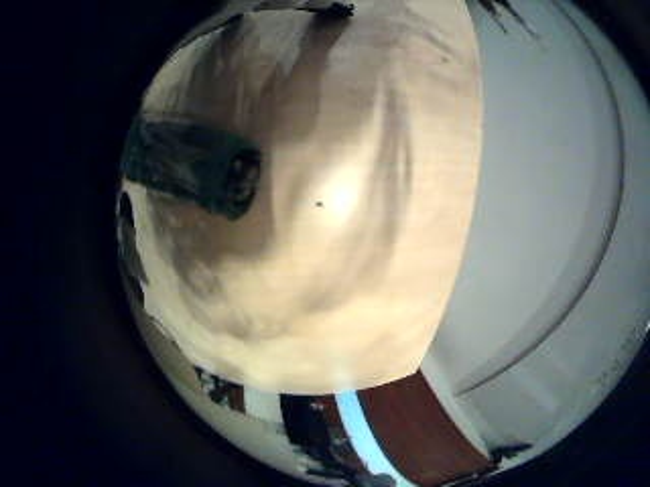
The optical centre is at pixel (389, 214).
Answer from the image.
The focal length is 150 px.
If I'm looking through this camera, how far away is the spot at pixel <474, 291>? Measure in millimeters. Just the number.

488

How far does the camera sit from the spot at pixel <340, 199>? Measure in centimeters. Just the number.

6.1

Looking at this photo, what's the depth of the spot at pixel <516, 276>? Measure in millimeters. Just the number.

383

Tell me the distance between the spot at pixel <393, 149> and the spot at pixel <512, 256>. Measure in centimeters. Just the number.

53.4

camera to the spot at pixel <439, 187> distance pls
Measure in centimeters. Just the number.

7.7

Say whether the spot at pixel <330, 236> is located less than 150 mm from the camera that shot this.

Yes.

